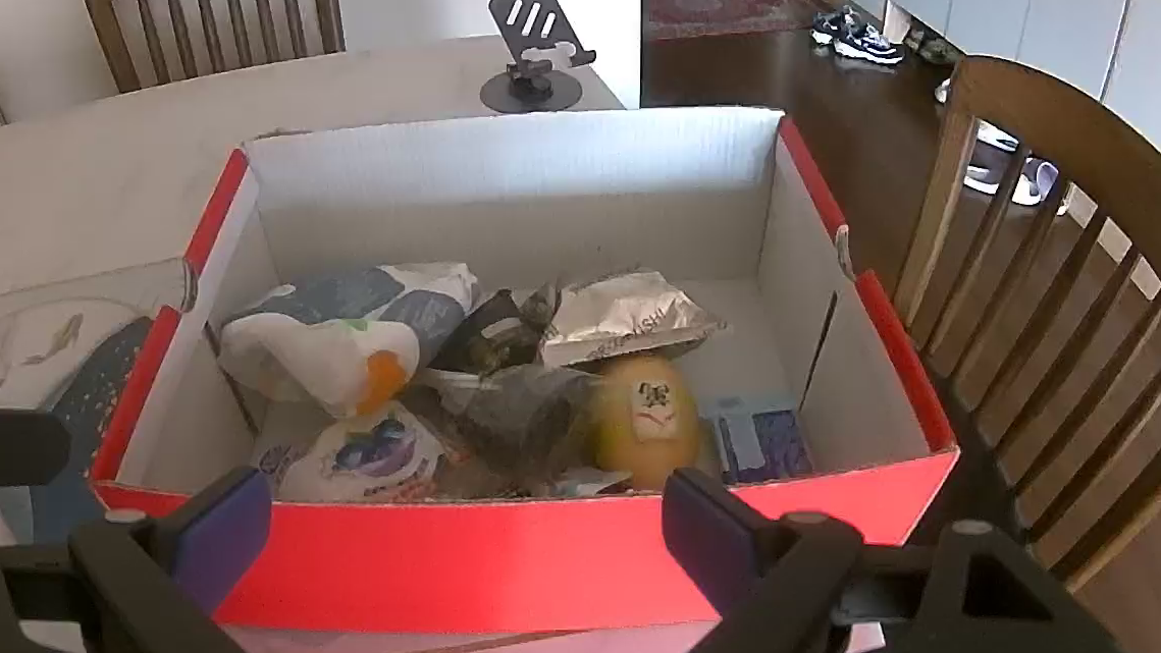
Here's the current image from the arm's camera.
**Question:** What is the maximum extent of the silver foil bag?
**Answer:** 71 mm

**Question:** checking depth order, the blue pack or the red cardboard box nearer the camera?
**Answer:** The red cardboard box

**Question:** Which sits further from the lens, the black phone stand or the silver foil bag?
**Answer:** The black phone stand

